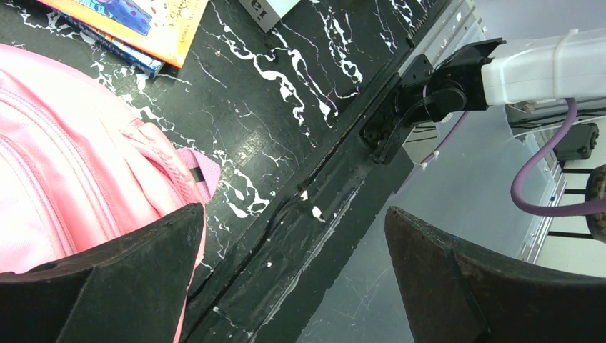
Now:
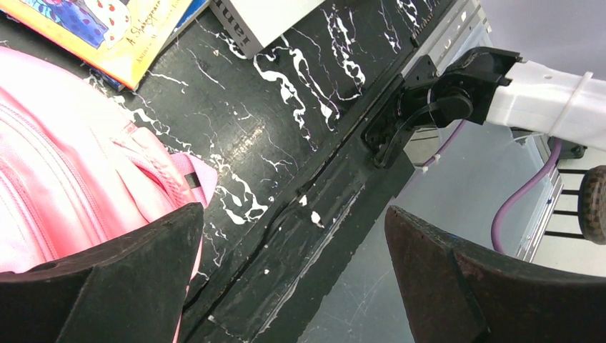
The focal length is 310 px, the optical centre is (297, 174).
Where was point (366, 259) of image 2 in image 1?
[368, 254]
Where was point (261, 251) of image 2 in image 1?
[264, 245]
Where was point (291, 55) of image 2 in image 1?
[290, 55]
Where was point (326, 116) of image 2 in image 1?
[325, 113]
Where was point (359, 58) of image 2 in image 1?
[356, 57]
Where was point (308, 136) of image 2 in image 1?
[307, 133]
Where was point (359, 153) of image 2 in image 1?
[358, 150]
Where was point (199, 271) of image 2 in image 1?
[203, 263]
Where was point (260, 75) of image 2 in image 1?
[260, 74]
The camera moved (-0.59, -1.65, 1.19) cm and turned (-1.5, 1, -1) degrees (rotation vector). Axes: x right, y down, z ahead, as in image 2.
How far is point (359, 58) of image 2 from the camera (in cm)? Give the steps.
Same point in image 1: (356, 57)
Lens distortion: small
With the camera's turn undone = (356, 57) rotated by (1.5, -1, 1) degrees = (353, 49)
Shift in y = 49 − 58 = -9 px, too small to triangulate
Estimated depth ≈ 43.3 cm
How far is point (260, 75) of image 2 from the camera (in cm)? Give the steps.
Same point in image 1: (260, 74)
Lens distortion: small
With the camera's turn undone = (260, 74) rotated by (1.5, -1, 1) degrees = (256, 64)
Shift in y = 64 − 75 = -11 px
Pixels from centre = 64 − 174 = -110 px
Depth = (focal length × move down − pixels from centre × move ahead) ÷ shift = (310 × (-1.65) − (-110) × 1.19) ÷ (-11) = (-511.5 − (-130.9)) ÷ (-11) = -380.6 ÷ (-11) = 34.6 cm
